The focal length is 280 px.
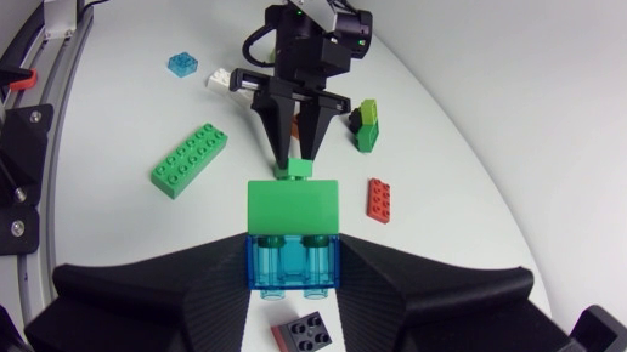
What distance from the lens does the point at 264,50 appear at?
487mm

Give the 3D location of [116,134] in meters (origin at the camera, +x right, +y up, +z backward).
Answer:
(-0.220, 0.045, -0.250)

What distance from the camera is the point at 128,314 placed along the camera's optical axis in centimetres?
3.3

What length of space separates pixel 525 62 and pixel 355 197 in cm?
62.3

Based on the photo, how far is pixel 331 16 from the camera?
0.301m

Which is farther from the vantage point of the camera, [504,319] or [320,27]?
[320,27]

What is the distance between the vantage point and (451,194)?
0.490 metres

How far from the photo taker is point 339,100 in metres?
0.347

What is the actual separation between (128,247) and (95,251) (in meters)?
0.033

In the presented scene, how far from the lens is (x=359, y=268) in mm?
67

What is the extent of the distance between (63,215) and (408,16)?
1.009m

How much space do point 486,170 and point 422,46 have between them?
43.6cm

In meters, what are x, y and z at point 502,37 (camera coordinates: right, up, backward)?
(0.528, 0.373, -0.557)

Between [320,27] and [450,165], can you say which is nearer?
[320,27]

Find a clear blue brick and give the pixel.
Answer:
(294, 262)

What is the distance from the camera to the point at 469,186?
55.1 cm

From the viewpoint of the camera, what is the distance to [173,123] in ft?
0.970

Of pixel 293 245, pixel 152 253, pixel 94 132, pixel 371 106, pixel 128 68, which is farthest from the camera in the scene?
pixel 371 106
